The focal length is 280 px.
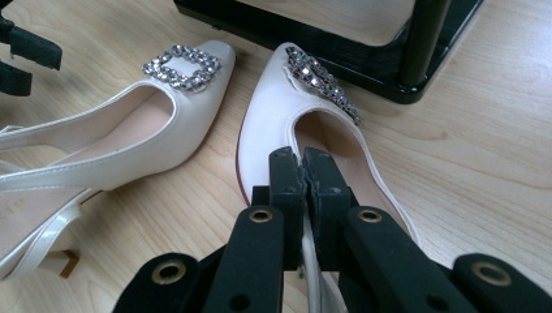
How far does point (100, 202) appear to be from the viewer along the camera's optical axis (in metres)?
0.225

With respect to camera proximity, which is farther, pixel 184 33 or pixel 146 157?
pixel 184 33

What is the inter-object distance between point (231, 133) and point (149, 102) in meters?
0.081

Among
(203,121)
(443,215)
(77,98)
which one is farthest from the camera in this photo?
(77,98)

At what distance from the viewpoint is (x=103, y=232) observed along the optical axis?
21.2 centimetres

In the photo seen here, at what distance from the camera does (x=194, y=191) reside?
20.9cm

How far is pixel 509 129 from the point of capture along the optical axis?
0.175m

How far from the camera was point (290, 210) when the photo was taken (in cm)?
7.7

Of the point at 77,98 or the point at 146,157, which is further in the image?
the point at 77,98

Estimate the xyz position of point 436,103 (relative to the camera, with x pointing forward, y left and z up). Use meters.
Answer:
(0.194, -0.111, 0.036)

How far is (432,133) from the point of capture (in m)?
0.185

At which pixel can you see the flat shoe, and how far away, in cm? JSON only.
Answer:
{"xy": [130, 131], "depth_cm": 23.9}

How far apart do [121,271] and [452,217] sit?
0.709 feet

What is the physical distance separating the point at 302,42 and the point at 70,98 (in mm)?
243

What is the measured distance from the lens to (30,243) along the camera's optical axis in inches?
6.06

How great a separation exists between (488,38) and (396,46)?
68mm

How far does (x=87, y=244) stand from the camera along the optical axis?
0.211m

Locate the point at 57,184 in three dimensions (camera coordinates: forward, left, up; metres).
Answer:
(0.152, 0.117, -0.015)
